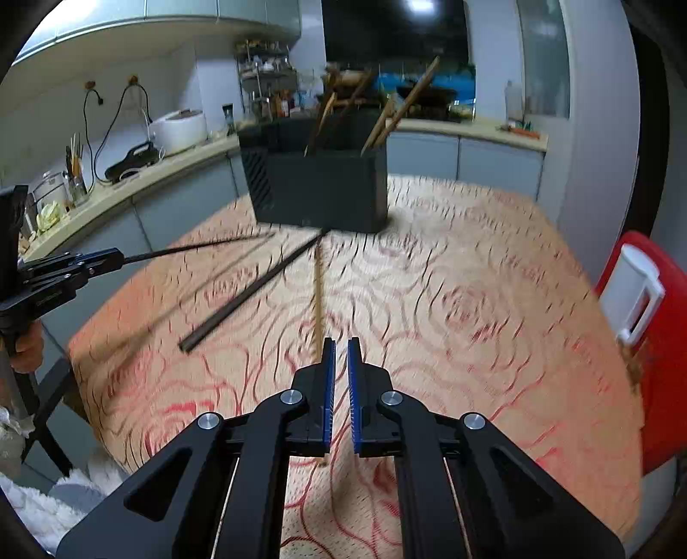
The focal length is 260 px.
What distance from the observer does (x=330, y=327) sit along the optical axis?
0.231 meters

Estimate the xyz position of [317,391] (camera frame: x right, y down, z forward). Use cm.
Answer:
(-0.7, 3.4, 7.8)

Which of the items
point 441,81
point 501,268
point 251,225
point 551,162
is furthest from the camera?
point 441,81

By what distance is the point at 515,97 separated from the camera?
3.122 feet

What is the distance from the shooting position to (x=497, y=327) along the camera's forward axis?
0.210 meters

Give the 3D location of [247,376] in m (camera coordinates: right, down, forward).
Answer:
(-0.075, 0.076, 0.194)

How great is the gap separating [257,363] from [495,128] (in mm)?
1386

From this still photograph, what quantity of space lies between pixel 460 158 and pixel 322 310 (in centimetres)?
103.7

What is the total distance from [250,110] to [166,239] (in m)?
1.064

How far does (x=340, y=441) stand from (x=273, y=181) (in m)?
0.341

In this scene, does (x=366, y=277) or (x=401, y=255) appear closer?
(x=366, y=277)

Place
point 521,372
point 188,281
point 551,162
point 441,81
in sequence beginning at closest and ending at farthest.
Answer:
point 521,372 → point 188,281 → point 551,162 → point 441,81

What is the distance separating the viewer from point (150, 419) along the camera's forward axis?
15.4 cm

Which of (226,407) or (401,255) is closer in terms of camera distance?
(226,407)

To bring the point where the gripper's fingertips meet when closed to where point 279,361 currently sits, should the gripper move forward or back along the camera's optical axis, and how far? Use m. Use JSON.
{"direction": "forward", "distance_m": 0.076}

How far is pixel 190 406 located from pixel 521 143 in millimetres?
1245

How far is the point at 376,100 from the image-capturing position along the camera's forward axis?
4.079 feet

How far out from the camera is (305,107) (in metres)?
1.444

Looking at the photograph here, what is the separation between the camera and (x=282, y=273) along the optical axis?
302mm

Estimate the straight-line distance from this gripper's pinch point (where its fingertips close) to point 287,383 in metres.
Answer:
0.083

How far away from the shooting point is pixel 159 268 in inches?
13.51

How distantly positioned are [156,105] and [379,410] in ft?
5.563

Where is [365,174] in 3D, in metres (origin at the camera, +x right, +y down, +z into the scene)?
(0.029, -0.131, 0.302)

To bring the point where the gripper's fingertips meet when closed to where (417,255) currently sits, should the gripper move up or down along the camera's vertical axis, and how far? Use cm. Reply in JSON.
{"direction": "up", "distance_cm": 6.9}

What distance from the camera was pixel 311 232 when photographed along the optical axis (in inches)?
14.92

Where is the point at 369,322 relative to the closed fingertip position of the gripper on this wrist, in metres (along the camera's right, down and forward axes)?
(0.024, -0.001, 0.104)

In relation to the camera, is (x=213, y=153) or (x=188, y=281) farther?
(x=213, y=153)
